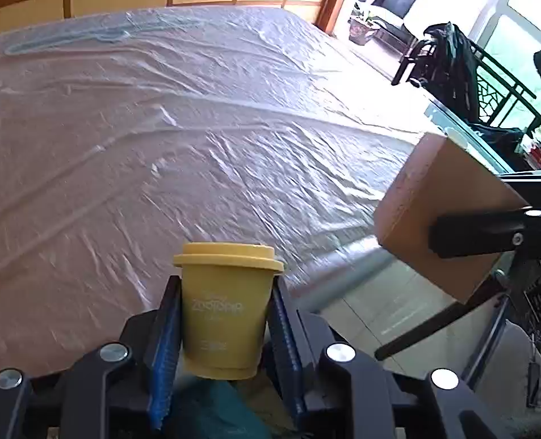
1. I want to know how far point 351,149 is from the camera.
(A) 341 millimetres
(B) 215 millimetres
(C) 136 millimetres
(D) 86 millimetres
A
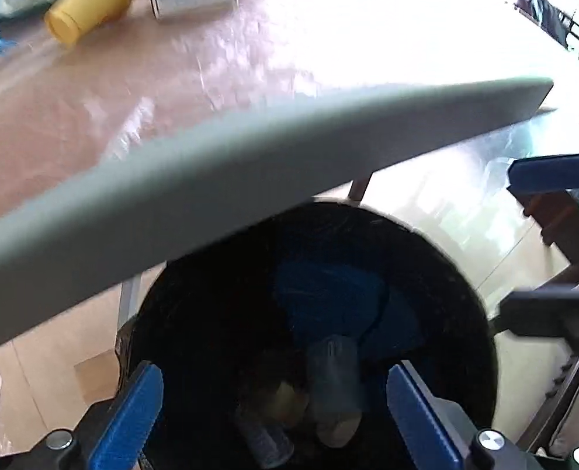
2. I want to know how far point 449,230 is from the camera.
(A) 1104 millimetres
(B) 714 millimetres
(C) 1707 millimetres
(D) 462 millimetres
A
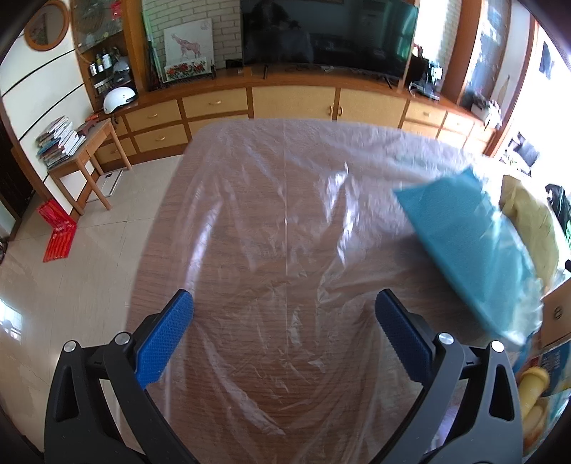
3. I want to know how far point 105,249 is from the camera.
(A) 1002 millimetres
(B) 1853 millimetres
A
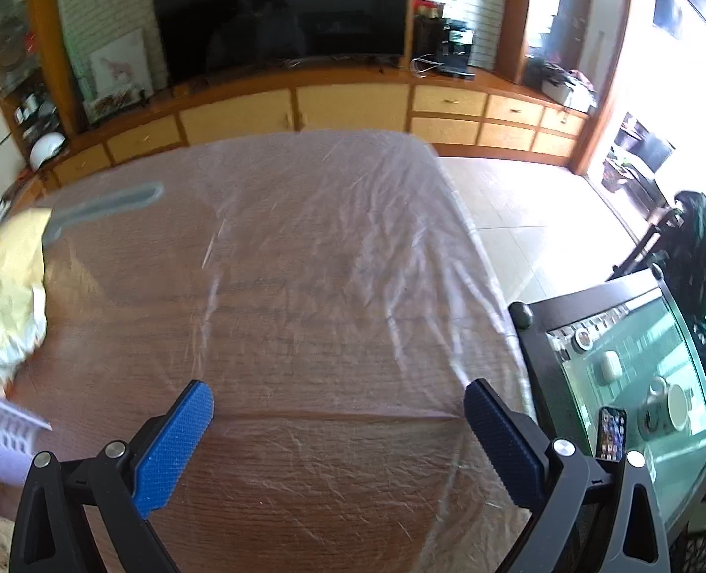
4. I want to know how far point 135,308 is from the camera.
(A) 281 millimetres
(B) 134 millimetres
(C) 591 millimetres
B
